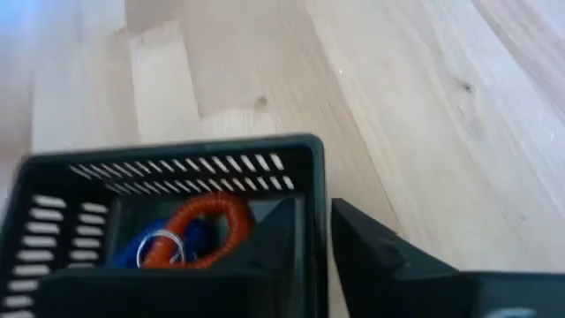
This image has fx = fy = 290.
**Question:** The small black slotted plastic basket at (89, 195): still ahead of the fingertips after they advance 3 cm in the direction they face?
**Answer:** yes

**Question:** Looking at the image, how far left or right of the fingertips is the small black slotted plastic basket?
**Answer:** 12.5 cm to the left

